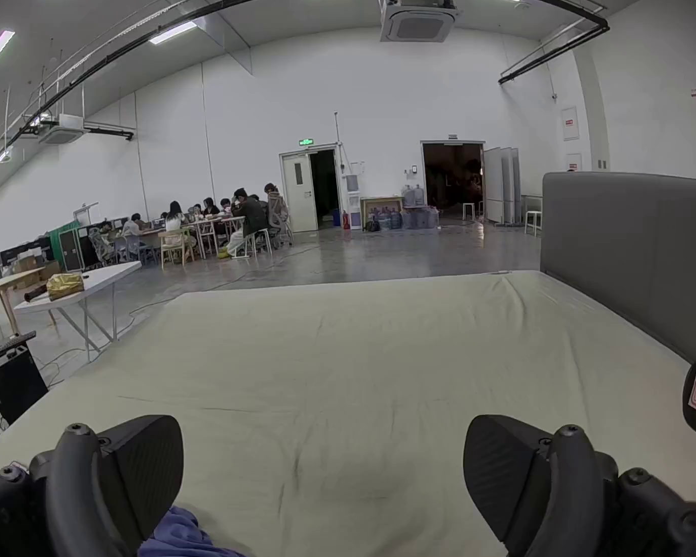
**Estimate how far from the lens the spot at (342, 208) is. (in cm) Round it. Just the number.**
677

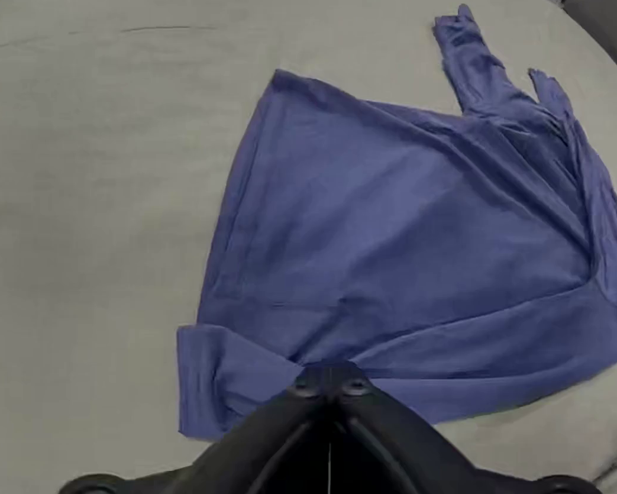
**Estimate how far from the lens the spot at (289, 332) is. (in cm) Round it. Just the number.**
23

